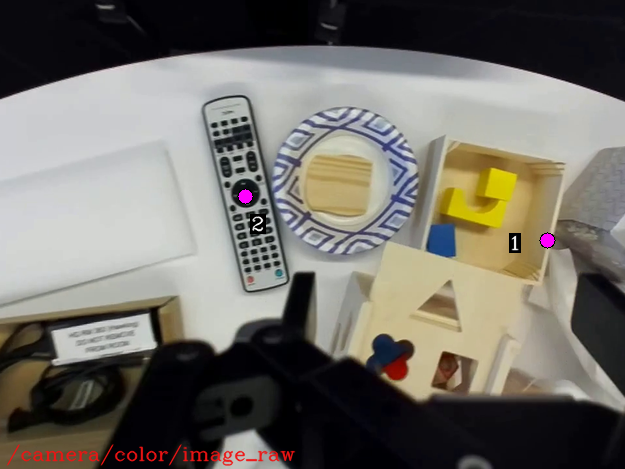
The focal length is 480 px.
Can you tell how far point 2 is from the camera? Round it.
~50 centimeters
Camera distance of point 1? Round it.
~47 centimeters
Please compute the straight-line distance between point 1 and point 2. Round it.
~31 centimeters
